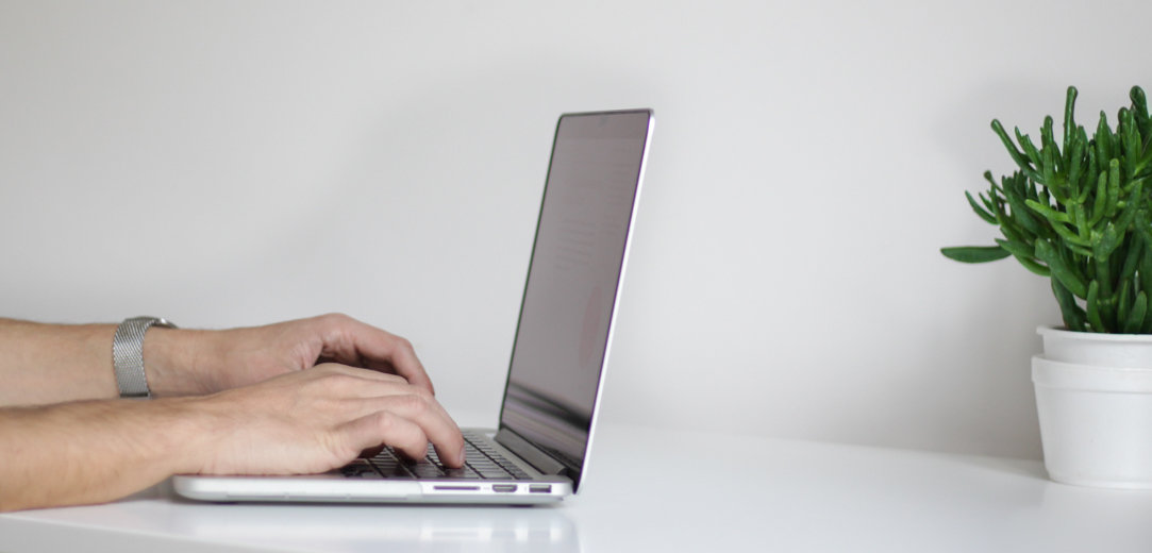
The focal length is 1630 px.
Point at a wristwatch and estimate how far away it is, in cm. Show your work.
Pixel: (133, 355)
Edge pixels: (127, 397), (138, 317)
Size in pixels = sqrt((138 - 127)^2 + (397 - 317)^2) = 81 px
Physical size ≈ 5.5 cm
Distance = focal length * physical size / size in pixels = 1630 * 5.5 / 81 = 110.7 cm
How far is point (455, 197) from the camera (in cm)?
128.3
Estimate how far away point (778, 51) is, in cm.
116.8
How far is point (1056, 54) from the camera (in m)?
1.099
